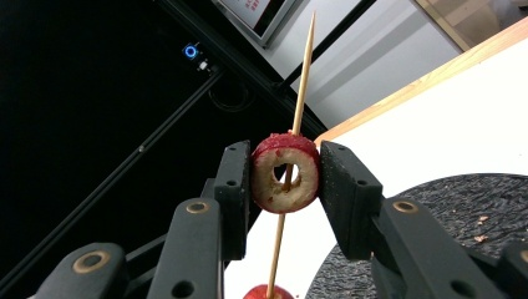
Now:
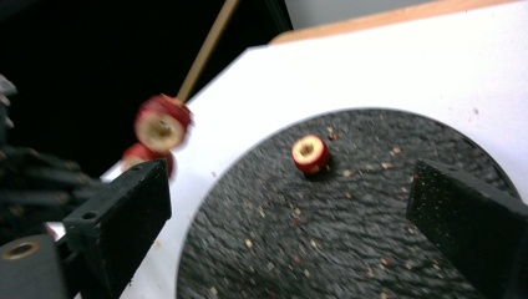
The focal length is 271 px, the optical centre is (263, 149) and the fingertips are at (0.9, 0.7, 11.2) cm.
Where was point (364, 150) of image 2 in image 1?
[447, 227]
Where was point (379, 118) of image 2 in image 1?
[445, 190]
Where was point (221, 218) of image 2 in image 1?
out of view
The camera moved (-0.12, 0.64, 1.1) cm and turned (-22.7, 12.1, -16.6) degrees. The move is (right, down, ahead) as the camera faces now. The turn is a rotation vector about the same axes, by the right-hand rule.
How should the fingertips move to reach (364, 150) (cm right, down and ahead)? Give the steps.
In image 1: (447, 227)
Lens distortion: small
With the camera's turn undone = (447, 227) rotated by (22.7, -12.1, 16.6) degrees = (355, 150)
Disparity in x = 355 − 364 = -9 px, too small to triangulate
Depth by eye ≈ 20.4 cm
Right of the camera = (x − centre x) × depth / focal length = (364 − 263) × 20.4 / 271 = 7.6 cm
Down from the camera = (y − centre y) × depth / focal length = (150 − 149) × 20.4 / 271 = 0.1 cm
From the fingertips = (right, down, depth) − fingertips = (7.6, 0.1, 20.4) − (0.9, 0.7, 11.2) = (6.7, -0.6, 9.2) cm
Between the fingers? no
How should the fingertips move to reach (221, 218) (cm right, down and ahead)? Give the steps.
In image 1: out of view, so can't triangulate
Depth by eye ≈ 22.4 cm
Right of the camera = (x − centre x) × depth / focal length = (221 − 263) × 22.4 / 271 = -3.5 cm
Down from the camera = (y − centre y) × depth / focal length = (218 − 149) × 22.4 / 271 = 5.7 cm
From the fingertips = (right, down, depth) − fingertips = (-3.5, 5.7, 22.4) − (0.9, 0.7, 11.2) = (-4.4, 5.0, 11.2) cm
Between the fingers? no
